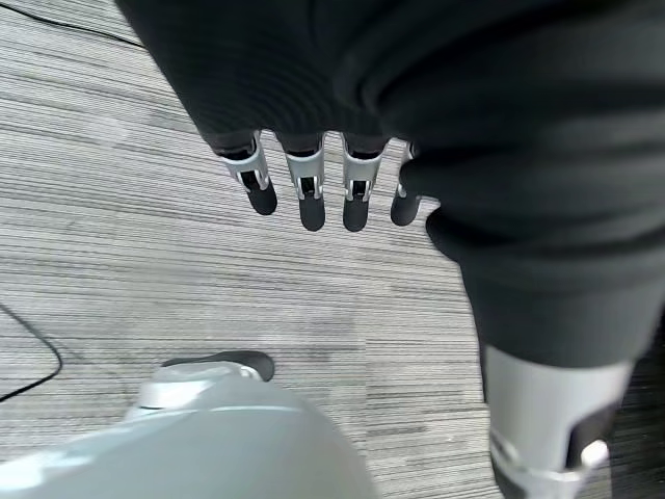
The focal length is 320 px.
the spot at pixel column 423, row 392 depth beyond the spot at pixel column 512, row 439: 59.7cm
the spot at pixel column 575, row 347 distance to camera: 5.6cm
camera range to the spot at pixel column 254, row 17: 5.4cm
